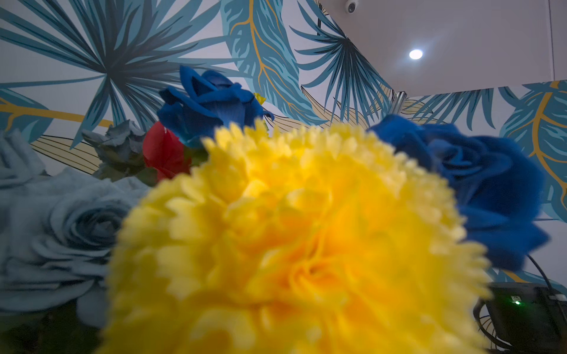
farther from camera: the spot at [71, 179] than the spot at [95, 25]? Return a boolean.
false
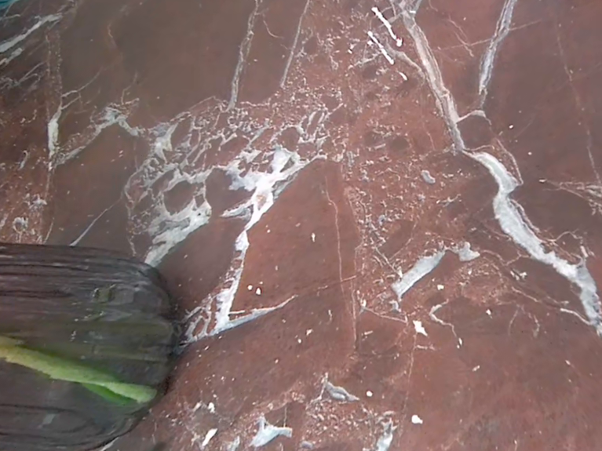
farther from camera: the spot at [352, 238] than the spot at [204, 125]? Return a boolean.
false
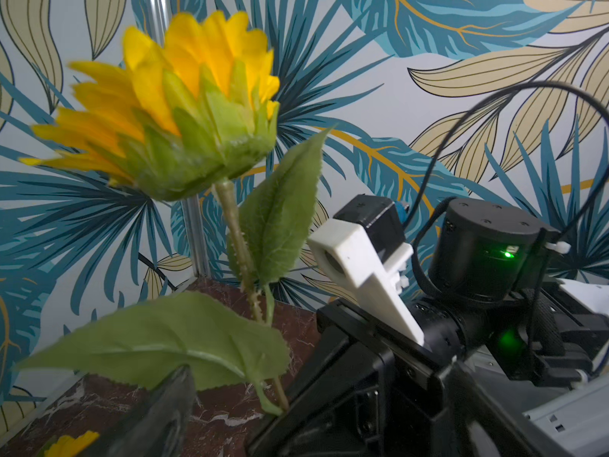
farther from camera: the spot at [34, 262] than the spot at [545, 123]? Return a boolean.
true
